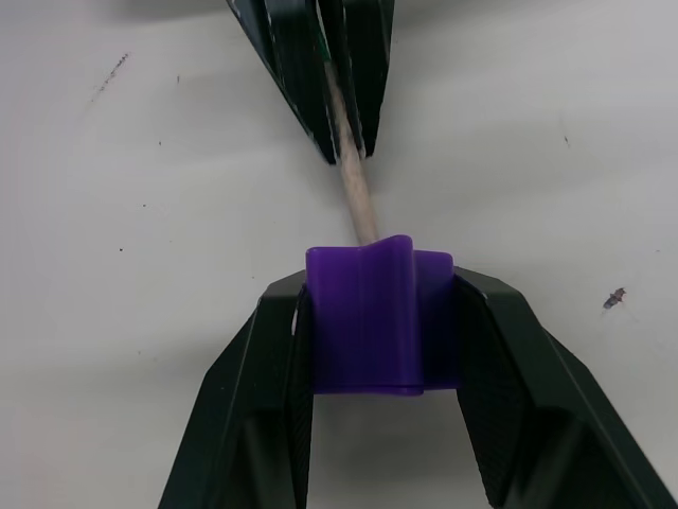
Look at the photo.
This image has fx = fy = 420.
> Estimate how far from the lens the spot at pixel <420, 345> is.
3.0 inches.
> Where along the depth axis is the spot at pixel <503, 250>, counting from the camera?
4.1 inches.
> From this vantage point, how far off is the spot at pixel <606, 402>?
2.4 inches.
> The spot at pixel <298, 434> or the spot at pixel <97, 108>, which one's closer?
The spot at pixel <298, 434>.
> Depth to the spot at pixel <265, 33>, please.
3.2 inches.
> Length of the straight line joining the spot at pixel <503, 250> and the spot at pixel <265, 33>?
2.9 inches.
